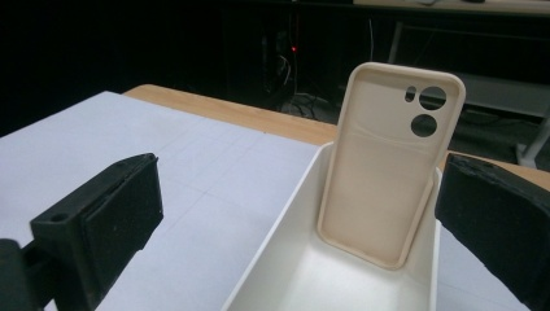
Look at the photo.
Question: For this photo, is the beige phone case @ (387, 166) or the long white bin @ (275, 253) closer to the camera?
Answer: the long white bin

Question: What's the range from the camera to the spot at pixel (511, 96)?
Answer: 1.37 m

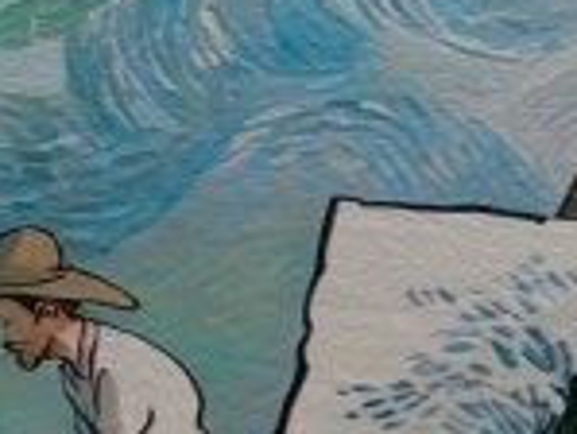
Question: What's the range from the camera to the case @ (214, 114)?
Answer: 0.08 m

